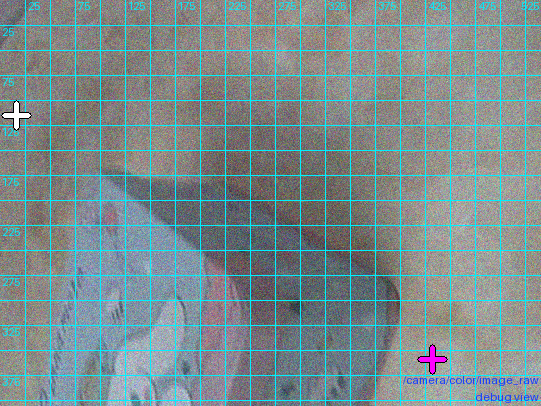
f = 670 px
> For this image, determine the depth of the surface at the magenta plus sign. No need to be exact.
239 millimetres
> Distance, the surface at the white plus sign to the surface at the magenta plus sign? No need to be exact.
479 millimetres
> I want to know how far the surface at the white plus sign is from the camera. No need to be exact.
594 millimetres
